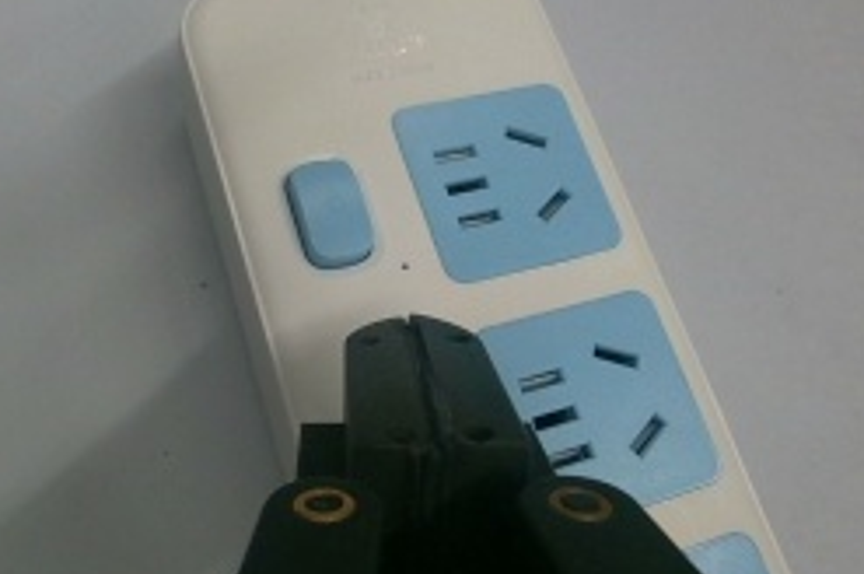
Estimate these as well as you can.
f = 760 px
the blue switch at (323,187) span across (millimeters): 12
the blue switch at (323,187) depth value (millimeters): 127
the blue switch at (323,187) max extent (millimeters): 19
